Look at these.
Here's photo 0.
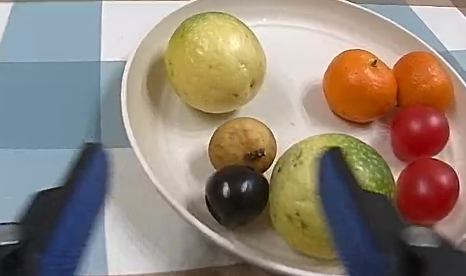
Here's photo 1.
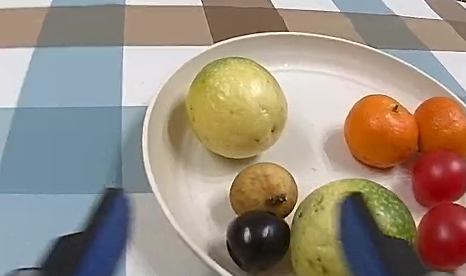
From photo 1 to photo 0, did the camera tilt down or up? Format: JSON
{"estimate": "down"}
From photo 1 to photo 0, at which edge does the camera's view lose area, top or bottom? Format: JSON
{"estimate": "top"}
